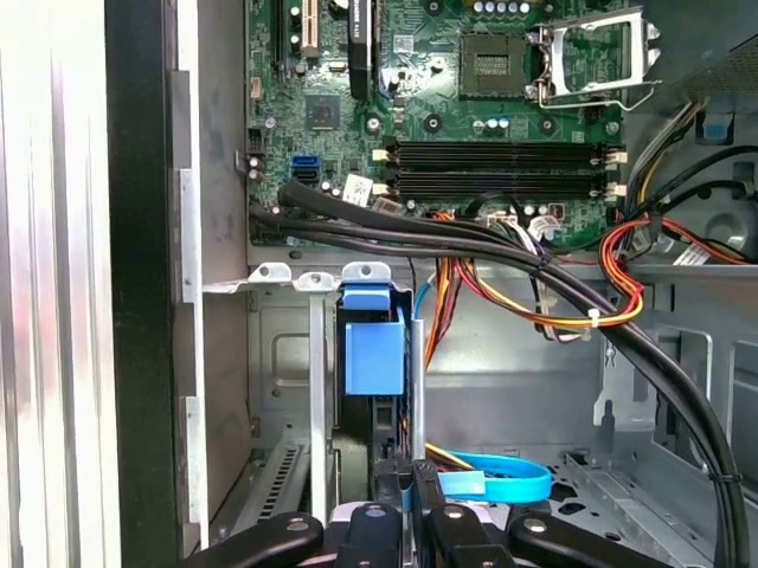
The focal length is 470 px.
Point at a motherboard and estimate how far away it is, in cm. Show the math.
Pixel: (396, 107)
Endpoints: (248, 123), (621, 123)
Span in pixels = 621 − 248 = 373 px
True span ≈ 24.2 cm
Distance = focal length × true span ÷ span in pixels = 470 × 24.2 ÷ 373 = 30.5 cm
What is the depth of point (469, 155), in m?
0.300
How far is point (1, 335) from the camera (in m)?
0.321
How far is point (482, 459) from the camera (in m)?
0.217
